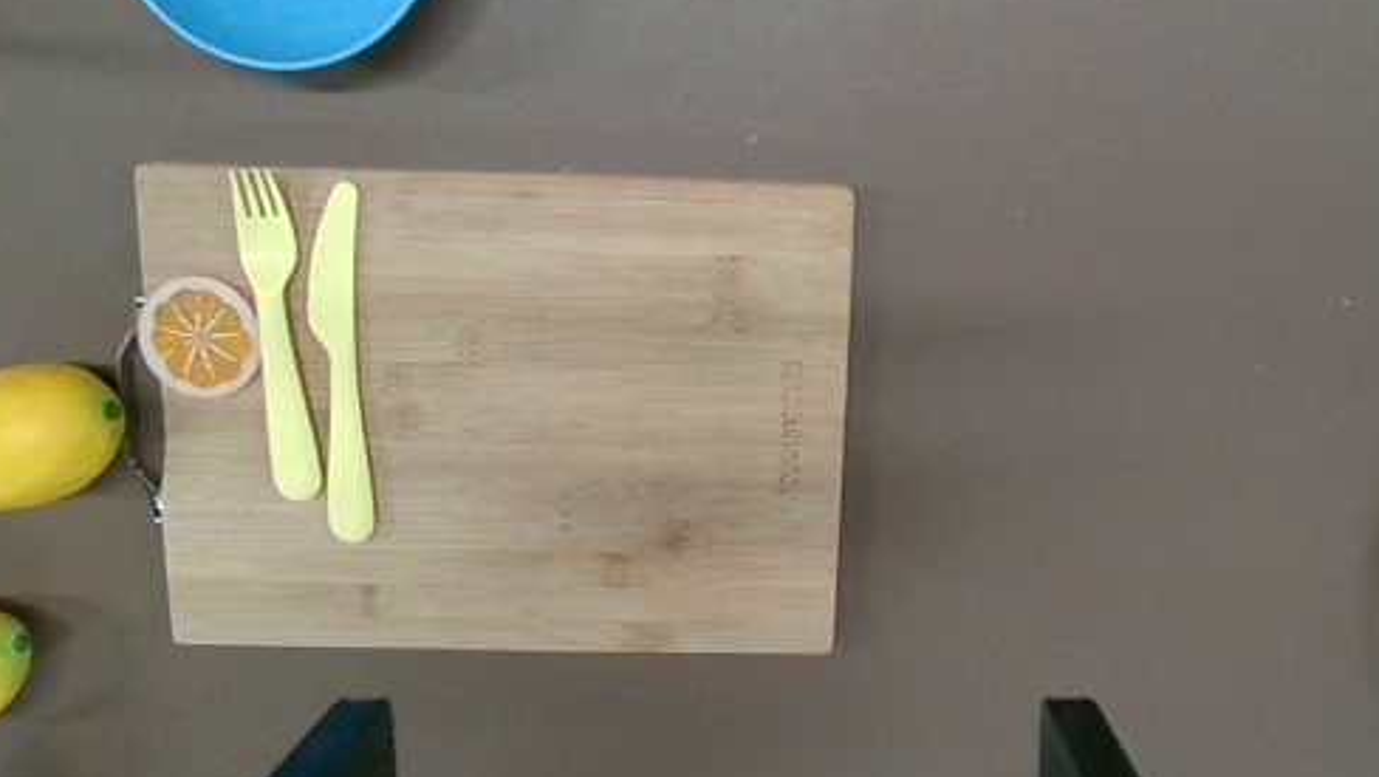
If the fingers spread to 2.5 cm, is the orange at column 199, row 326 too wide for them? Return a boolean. true
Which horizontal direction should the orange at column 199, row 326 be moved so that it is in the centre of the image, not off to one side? right
